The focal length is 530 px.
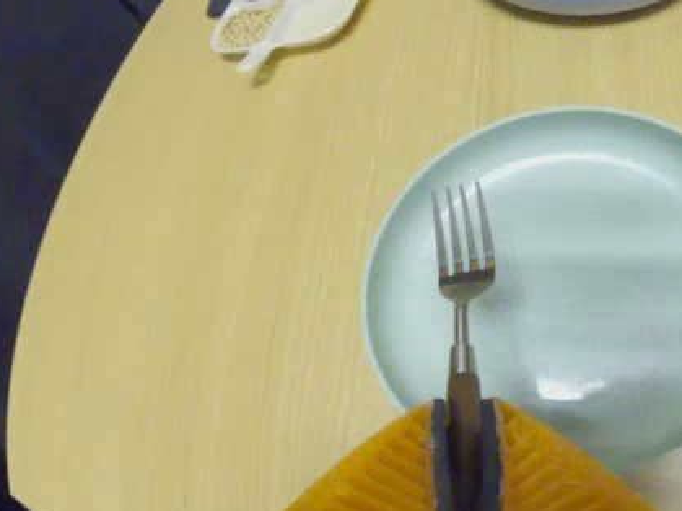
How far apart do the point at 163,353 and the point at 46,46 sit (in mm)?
691

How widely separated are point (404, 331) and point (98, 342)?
0.28 m

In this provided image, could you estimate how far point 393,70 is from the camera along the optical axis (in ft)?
1.22

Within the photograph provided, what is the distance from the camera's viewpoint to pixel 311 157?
1.223 ft

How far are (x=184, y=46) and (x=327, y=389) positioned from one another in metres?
0.44

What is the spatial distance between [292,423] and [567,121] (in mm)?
261

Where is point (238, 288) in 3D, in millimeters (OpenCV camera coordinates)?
(-72, 28, 361)

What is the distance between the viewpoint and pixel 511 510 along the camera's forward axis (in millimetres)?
91

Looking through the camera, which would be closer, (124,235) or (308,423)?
(308,423)

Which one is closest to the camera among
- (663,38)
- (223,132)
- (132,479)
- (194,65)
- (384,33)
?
(663,38)

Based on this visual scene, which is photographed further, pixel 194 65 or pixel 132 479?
pixel 194 65

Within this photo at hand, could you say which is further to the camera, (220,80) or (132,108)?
(132,108)

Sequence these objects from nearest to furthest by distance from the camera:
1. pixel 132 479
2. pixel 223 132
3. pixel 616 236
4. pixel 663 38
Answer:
pixel 616 236
pixel 663 38
pixel 132 479
pixel 223 132

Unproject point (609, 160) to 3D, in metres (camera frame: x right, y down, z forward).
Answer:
(0.147, -0.058, 0.257)

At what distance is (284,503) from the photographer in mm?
293

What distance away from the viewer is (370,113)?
1.194 ft

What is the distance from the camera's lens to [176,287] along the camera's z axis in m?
0.39

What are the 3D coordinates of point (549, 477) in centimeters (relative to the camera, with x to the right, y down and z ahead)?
(4.2, 5.9, 10.1)

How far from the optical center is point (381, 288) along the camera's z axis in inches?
10.80

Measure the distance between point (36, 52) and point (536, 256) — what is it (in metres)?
0.86

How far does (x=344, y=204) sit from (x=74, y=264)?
0.29 metres

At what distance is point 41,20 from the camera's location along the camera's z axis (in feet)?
2.27

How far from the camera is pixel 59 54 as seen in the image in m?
0.75
